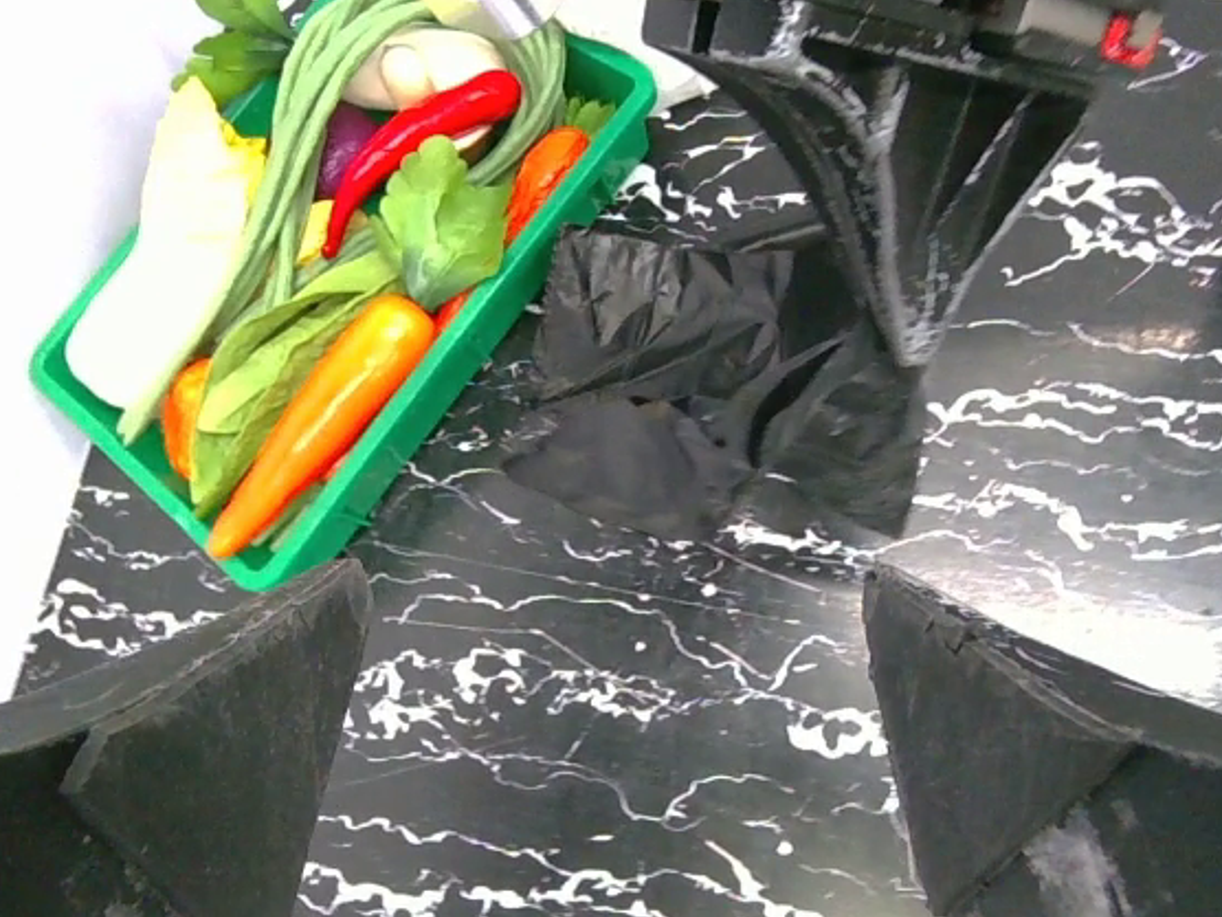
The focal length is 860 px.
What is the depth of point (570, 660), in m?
0.481
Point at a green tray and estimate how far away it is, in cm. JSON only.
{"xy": [605, 73], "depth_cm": 50.1}
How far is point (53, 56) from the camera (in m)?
0.537
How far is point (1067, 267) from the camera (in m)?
0.468
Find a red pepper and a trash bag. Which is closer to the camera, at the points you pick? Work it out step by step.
Red pepper: at (489, 100), depth ≈ 51.9 cm
Trash bag: at (614, 440), depth ≈ 25.5 cm
Depths: 25.5 < 51.9
Closer to the camera: trash bag
